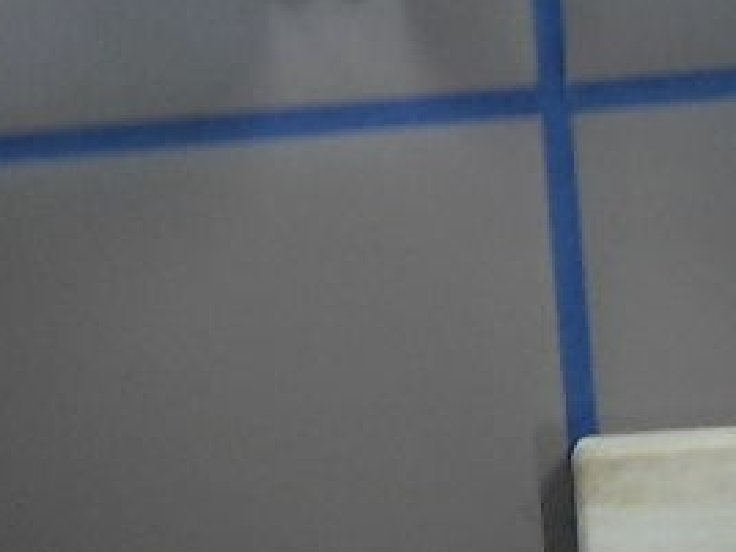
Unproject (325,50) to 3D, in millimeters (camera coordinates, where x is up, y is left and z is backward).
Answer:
(73, 14, -411)

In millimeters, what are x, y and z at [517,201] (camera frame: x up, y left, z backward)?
(23, -48, -404)

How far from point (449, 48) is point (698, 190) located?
0.092 meters

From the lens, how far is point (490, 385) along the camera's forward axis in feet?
1.339

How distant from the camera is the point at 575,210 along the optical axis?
0.402 meters

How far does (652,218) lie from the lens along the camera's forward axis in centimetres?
39.9

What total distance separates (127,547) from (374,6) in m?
0.189

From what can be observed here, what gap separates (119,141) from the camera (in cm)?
42.1

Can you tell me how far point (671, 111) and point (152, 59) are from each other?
0.553 feet

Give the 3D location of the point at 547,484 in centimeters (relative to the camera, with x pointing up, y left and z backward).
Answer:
(-6.5, -5.7, -40.7)

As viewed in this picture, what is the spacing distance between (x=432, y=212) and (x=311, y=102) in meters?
0.053

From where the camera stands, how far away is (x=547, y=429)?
406 mm

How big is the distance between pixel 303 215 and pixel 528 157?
7.5 cm

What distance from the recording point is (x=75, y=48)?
0.422 m

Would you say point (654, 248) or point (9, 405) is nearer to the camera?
point (654, 248)

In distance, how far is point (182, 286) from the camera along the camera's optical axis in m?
0.421

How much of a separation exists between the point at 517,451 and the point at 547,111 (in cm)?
10.8

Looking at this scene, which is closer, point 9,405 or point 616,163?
point 616,163

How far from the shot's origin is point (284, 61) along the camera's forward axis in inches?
16.25

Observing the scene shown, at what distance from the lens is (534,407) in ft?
1.333
